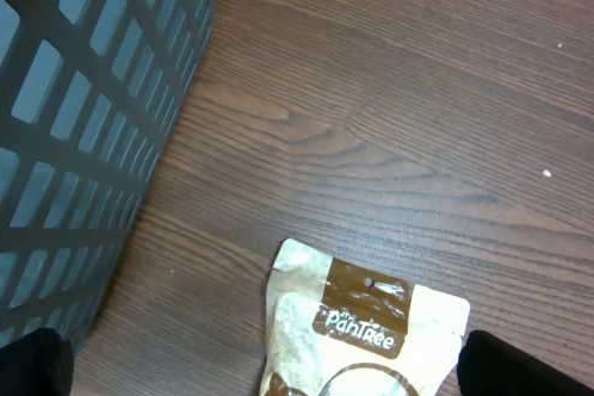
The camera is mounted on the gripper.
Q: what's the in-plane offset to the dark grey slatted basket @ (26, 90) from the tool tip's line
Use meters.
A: left by 0.07, up by 0.05
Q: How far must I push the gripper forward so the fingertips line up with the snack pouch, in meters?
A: 0.16
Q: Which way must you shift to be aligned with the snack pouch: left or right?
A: right
